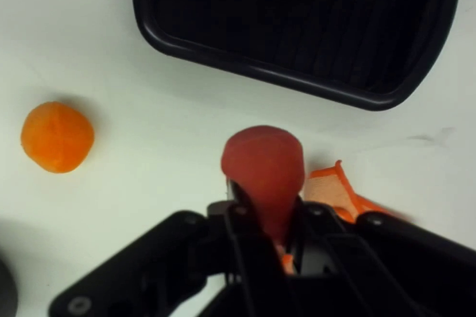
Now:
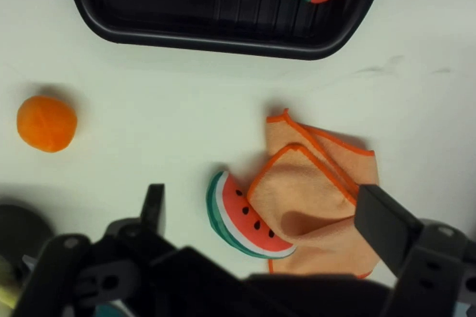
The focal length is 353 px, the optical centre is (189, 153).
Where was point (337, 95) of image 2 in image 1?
[386, 160]
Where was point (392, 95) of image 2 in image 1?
[441, 169]
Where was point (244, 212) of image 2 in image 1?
hidden
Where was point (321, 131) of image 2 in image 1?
[363, 200]
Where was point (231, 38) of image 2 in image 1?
[291, 73]
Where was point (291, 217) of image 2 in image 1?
hidden
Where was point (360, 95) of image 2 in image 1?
[409, 164]
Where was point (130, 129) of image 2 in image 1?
[151, 164]
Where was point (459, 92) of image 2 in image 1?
out of view
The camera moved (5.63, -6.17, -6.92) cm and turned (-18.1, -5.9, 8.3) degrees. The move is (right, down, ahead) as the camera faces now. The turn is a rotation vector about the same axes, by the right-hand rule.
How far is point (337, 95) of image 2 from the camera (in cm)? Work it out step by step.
Match in image 1: (386, 160)
Lens distortion: small
With the camera's turn undone = (386, 160) rotated by (18.1, 5.9, -8.3) degrees = (441, 6)
Disparity in x = 441 - 337 = 104 px
Pixels from centre = 441 - 189 = 252 px
Depth = (focal length * move right - pixels from centre * move ahead) / disparity = (353 * 5.63 - 252 * (-6.92)) / 104 = (1987.39 - (-1743.84)) / 104 = 3731.23 / 104 = 35.9 cm
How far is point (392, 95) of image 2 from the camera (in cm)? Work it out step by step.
Match in image 1: (441, 169)
Lens distortion: small
With the camera's turn undone = (441, 169) rotated by (18.1, 5.9, -8.3) degrees = (508, 6)
Disparity in x = 508 - 392 = 116 px
Pixels from centre = 508 - 189 = 319 px
Depth = (focal length * move right - pixels from centre * move ahead) / disparity = (353 * 5.63 - 319 * (-6.92)) / 116 = (1987.39 - (-2207.48)) / 116 = 4194.87 / 116 = 36.2 cm
